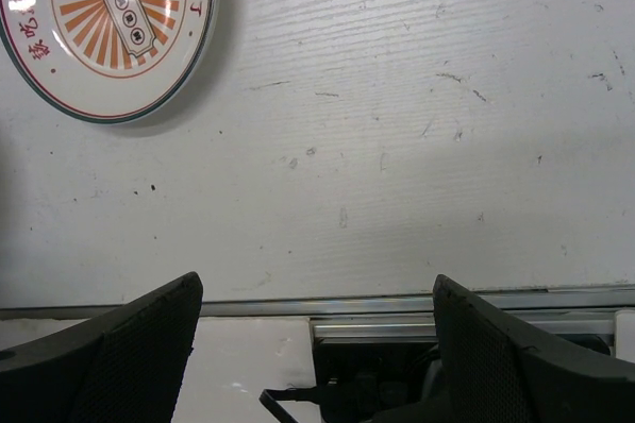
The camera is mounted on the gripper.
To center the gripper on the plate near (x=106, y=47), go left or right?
left
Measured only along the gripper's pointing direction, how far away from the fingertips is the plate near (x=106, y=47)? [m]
about 0.215m
